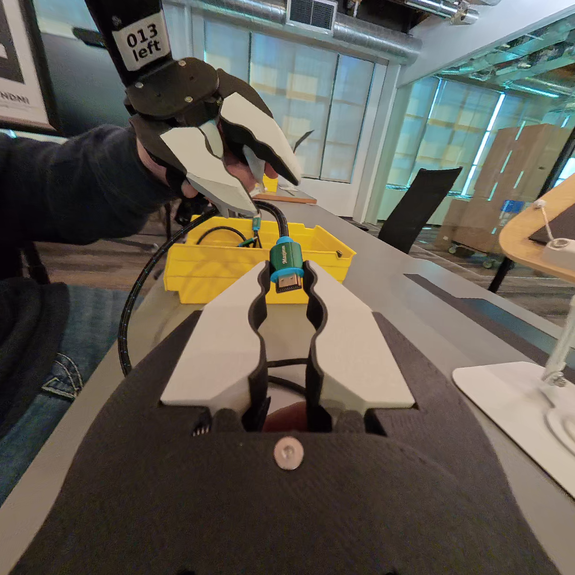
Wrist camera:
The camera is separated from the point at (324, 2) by 3.217 m.
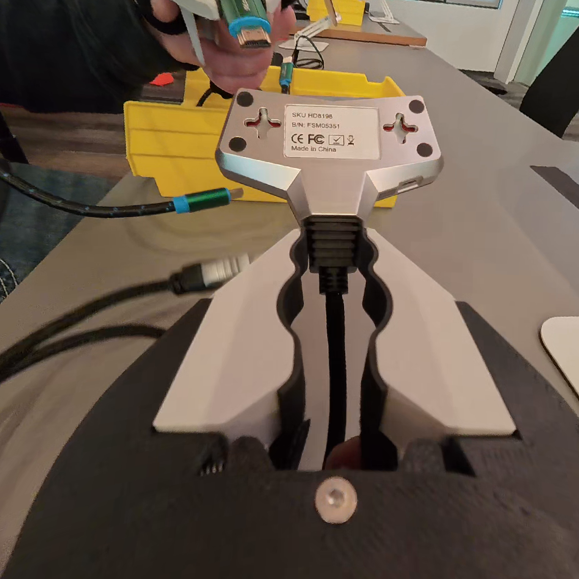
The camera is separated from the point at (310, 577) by 0.045 m.
